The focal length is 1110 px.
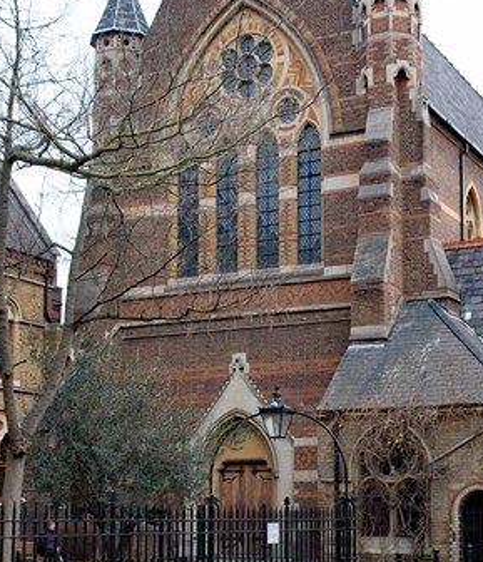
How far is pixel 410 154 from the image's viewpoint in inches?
1053

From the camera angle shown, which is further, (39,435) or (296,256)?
(296,256)

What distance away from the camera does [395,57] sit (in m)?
26.8

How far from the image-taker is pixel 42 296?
34.5 meters

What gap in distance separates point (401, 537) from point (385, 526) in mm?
599

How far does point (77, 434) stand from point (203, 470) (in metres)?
3.73

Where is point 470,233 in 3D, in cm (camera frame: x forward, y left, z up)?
(3048, -636, 133)

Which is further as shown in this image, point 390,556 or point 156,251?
point 156,251

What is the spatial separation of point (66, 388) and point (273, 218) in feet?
27.4

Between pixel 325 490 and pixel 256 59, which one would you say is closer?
pixel 325 490

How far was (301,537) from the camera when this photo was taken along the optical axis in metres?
15.2

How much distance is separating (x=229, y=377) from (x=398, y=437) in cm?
620

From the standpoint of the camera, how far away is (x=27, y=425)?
1408 centimetres

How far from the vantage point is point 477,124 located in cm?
3554

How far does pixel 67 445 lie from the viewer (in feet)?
72.8

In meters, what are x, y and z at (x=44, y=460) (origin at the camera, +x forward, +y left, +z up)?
(22.25, 3.93, -3.59)

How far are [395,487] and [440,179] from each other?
8589mm

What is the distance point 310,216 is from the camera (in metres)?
28.1

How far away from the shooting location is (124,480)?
72.5 ft

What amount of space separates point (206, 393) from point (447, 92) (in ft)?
40.5

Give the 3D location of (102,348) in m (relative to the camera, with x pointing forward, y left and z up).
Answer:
(23.49, 2.92, -1.43)
